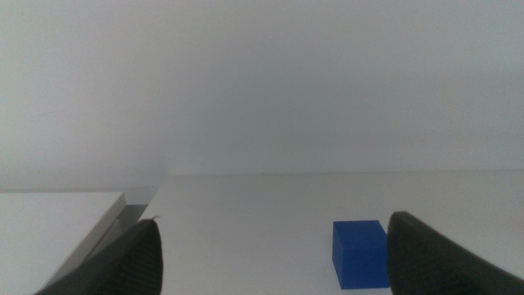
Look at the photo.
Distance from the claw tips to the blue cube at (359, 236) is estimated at 11in.
